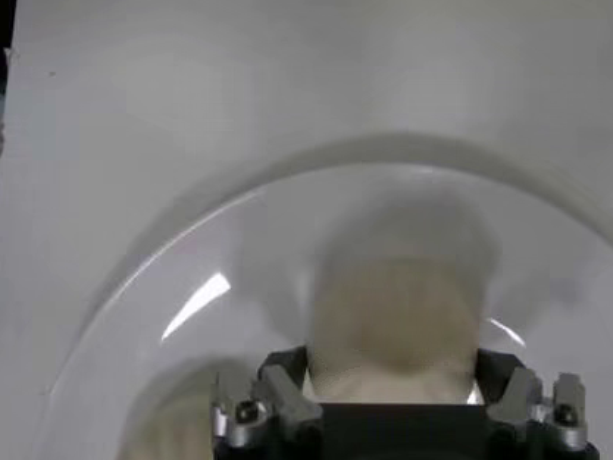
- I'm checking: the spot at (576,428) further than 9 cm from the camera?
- yes
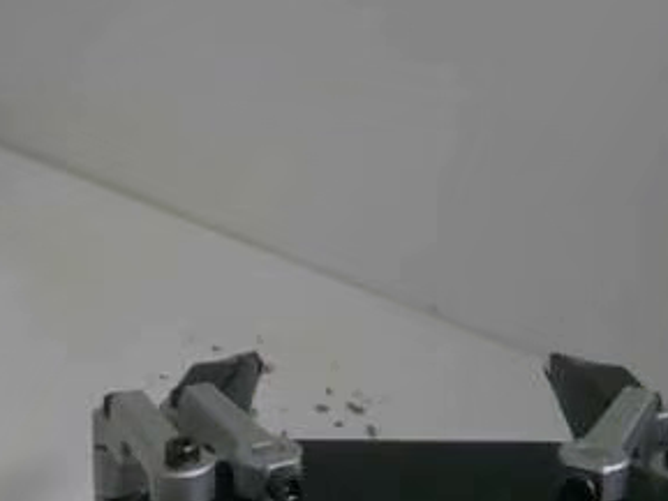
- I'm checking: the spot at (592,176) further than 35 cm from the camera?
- yes
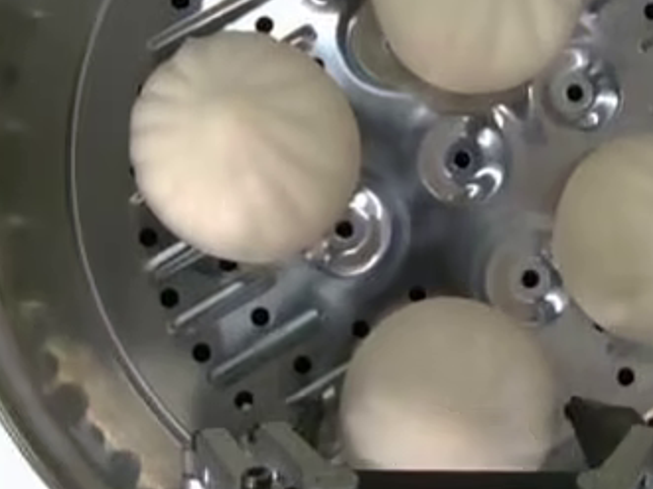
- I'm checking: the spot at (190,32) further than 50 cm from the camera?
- no
